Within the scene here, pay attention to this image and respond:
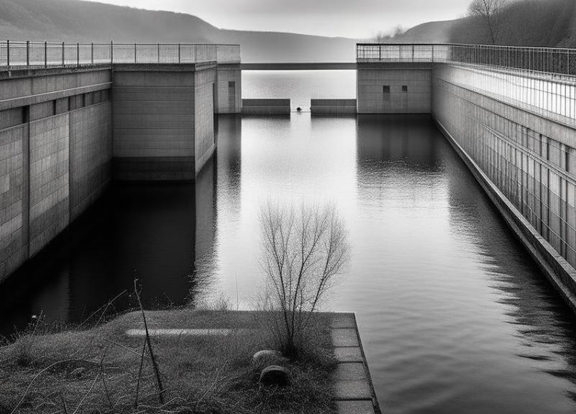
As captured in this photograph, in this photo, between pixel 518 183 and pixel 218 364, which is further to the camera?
pixel 518 183

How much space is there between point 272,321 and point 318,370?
4.73 feet

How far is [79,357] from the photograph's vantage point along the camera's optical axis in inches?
486

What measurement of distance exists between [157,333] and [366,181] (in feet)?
69.5

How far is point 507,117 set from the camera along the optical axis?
2702cm

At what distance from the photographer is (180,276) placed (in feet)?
66.8

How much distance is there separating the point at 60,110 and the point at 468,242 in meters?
12.3

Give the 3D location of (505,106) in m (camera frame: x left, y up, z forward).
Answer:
(-6.86, 3.16, 27.41)

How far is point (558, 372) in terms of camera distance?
1384 cm

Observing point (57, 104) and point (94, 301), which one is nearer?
point (94, 301)

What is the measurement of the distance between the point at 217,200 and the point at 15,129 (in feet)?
35.3

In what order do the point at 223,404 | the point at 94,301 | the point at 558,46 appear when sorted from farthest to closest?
1. the point at 558,46
2. the point at 94,301
3. the point at 223,404

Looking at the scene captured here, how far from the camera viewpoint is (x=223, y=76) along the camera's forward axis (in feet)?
223

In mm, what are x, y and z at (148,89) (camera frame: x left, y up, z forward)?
(5360, 4490, 33344)

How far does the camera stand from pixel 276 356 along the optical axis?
40.9 ft

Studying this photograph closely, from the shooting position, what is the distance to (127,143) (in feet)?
110

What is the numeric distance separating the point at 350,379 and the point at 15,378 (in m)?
4.65

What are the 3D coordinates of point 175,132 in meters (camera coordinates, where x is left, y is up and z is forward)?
(4.35, 2.88, 33.59)

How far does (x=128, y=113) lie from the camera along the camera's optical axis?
33344mm

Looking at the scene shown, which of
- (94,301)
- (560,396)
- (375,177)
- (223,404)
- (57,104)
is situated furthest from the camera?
(375,177)

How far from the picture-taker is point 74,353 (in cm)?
1245

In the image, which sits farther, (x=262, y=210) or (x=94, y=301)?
(x=262, y=210)

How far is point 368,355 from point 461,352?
1571 mm
